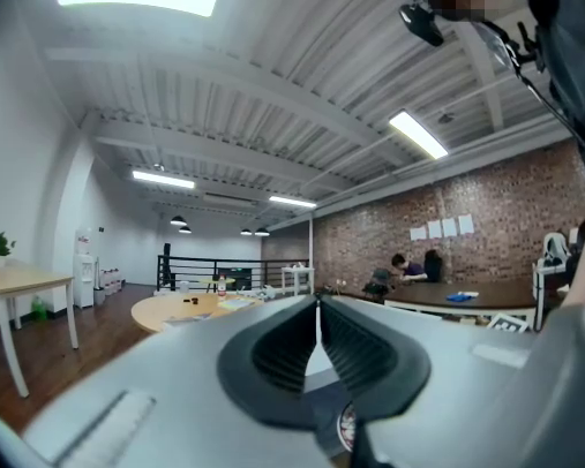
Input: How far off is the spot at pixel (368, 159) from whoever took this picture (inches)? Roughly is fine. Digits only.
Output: 117
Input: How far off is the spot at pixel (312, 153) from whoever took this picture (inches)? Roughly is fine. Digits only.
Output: 115
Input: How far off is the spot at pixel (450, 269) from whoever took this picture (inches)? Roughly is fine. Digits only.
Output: 86
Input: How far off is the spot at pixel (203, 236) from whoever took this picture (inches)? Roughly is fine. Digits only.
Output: 190
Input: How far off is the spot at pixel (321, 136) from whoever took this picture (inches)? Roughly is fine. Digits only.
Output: 96
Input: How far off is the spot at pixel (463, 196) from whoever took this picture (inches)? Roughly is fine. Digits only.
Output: 79
